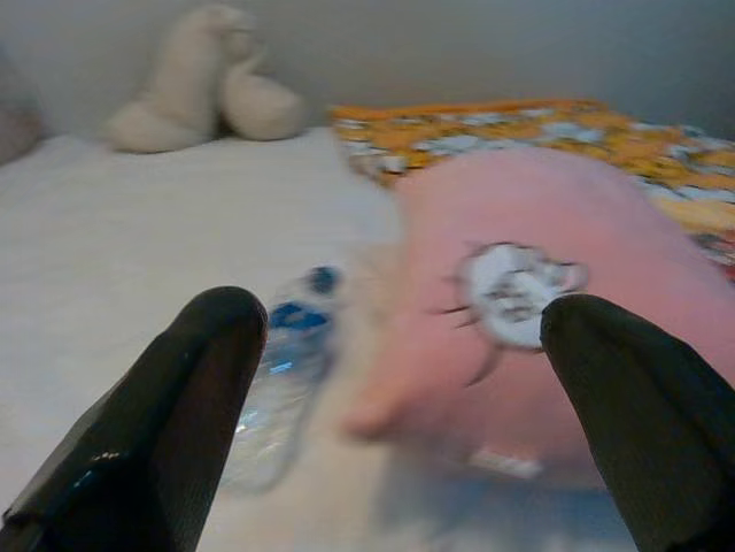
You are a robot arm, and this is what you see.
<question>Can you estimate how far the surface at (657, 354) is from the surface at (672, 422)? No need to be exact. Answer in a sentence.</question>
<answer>The distance is about 1 cm.</answer>
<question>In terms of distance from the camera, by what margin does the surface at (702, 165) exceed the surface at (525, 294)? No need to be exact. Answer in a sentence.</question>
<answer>My estimate is 56 cm.</answer>
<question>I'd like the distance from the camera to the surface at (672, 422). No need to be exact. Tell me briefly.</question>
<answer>Close to 7 cm.</answer>
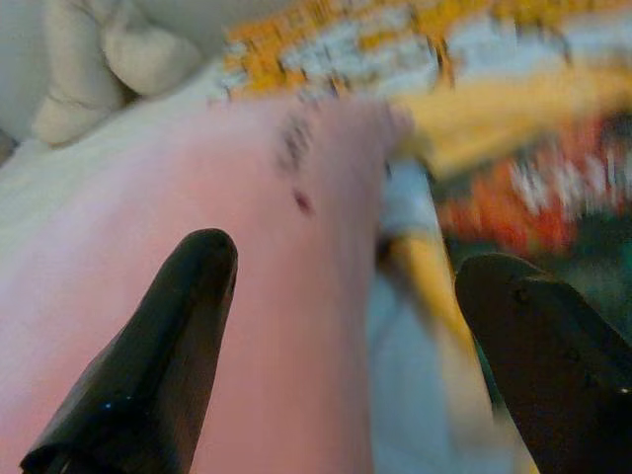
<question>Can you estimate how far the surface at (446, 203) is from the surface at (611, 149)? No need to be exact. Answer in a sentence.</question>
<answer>The distance is about 10 cm.</answer>
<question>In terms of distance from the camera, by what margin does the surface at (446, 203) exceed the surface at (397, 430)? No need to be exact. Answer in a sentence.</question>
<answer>My estimate is 7 cm.</answer>
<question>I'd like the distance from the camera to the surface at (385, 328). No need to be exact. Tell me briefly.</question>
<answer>Close to 24 cm.</answer>
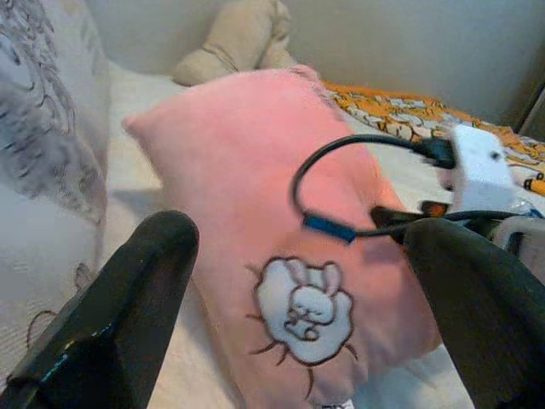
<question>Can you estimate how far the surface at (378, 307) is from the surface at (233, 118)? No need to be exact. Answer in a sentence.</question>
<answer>The distance is about 21 cm.</answer>
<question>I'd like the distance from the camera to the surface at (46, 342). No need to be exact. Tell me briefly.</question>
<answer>Close to 6 cm.</answer>
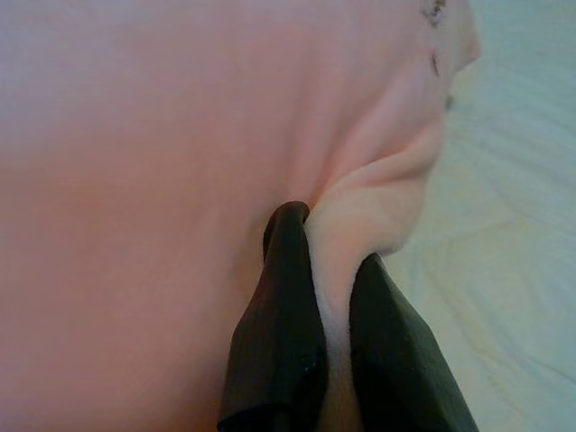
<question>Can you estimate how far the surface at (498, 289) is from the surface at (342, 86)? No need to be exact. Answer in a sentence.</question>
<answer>The distance is about 15 cm.</answer>
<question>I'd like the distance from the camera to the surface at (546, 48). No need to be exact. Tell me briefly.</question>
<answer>Close to 40 cm.</answer>
